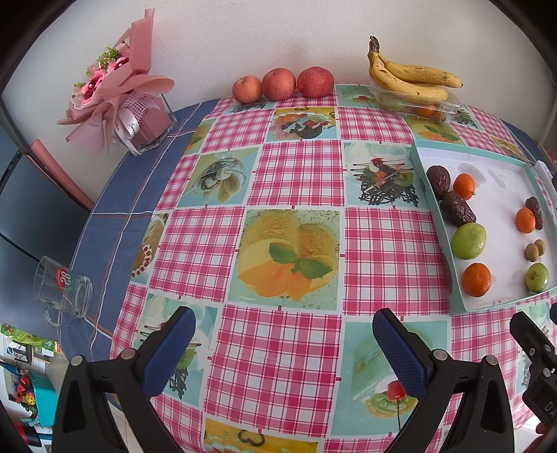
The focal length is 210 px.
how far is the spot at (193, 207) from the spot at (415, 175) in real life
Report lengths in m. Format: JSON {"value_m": 0.315}
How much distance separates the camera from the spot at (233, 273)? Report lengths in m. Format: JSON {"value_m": 0.230}
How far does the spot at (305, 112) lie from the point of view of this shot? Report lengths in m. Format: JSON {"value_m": 0.336}
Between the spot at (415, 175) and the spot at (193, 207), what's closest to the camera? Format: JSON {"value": "spot at (415, 175)"}
